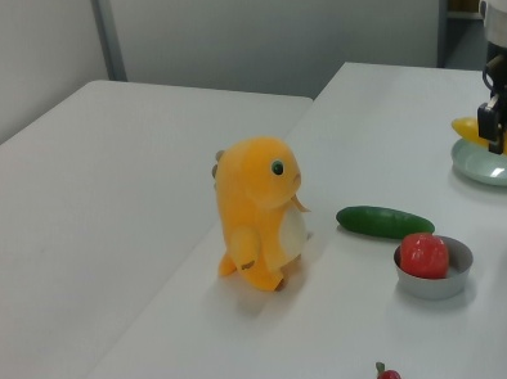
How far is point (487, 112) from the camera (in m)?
1.10
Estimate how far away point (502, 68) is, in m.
1.08
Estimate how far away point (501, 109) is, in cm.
113.0
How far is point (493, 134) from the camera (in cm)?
113.8
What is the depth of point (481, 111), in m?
1.11
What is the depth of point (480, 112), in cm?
110.9
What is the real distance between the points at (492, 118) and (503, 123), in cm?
4.6
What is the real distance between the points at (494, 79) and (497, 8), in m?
0.10
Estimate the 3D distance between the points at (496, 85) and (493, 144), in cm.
10.2
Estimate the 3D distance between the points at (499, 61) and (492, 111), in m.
0.07
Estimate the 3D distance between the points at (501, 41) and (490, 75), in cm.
6.0
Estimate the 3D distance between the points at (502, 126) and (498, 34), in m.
0.15
